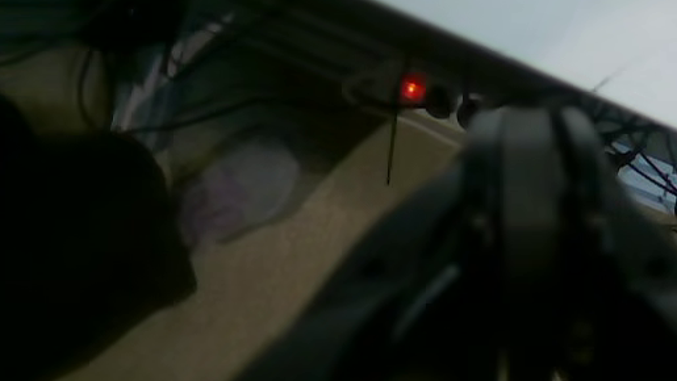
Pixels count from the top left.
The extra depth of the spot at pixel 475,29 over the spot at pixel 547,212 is 2.7 in.
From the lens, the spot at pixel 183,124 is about 36.9 in away.
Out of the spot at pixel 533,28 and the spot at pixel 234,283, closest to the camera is the spot at pixel 533,28.
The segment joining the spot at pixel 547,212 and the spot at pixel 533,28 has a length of 3.1 in.
